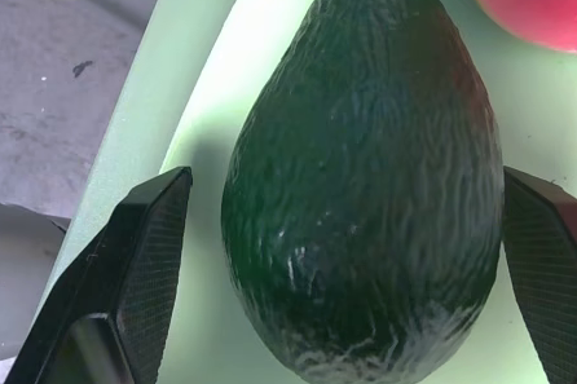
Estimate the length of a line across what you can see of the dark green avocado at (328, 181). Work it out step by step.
True size ≈ 5.8 cm
Endpoints: (225, 181), (502, 181)
Size in pixels = 502 - 225 = 277 px
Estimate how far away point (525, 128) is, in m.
0.145
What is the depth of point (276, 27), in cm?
14.2
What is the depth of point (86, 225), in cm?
13.7
